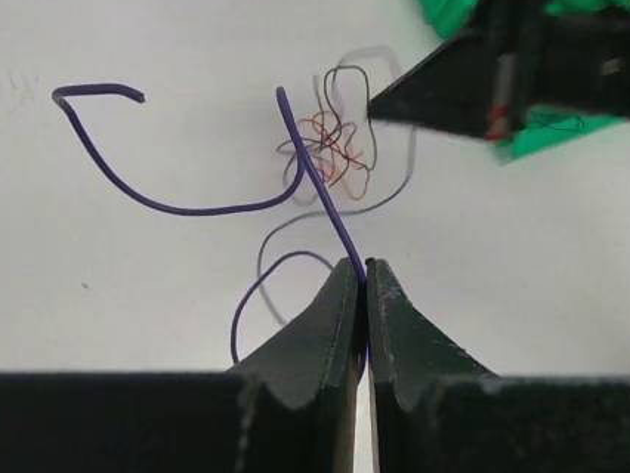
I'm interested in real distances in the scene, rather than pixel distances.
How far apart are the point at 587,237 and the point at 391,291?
639 millimetres

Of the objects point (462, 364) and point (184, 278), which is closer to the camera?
point (462, 364)

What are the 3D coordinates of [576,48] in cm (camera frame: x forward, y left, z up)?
(29.6, -14.1, 10.2)

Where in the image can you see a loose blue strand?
[130, 192]

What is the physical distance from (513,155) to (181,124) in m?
0.367

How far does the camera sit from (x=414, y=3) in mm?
714

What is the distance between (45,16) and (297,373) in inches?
23.87

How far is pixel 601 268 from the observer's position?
2.175ft

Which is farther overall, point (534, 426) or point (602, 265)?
point (602, 265)

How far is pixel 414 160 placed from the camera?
2.091ft

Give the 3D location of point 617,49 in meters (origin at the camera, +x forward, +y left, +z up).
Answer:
(0.289, -0.161, 0.099)

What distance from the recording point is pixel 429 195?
0.630 meters

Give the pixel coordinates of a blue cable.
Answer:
(321, 185)

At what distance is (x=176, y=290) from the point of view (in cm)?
52.5

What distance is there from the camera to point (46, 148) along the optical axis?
534 mm

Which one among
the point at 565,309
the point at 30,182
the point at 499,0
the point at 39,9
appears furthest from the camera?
the point at 565,309

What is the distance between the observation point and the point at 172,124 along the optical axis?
0.574m

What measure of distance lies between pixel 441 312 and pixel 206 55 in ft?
1.176

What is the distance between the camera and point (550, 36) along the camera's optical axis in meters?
0.301
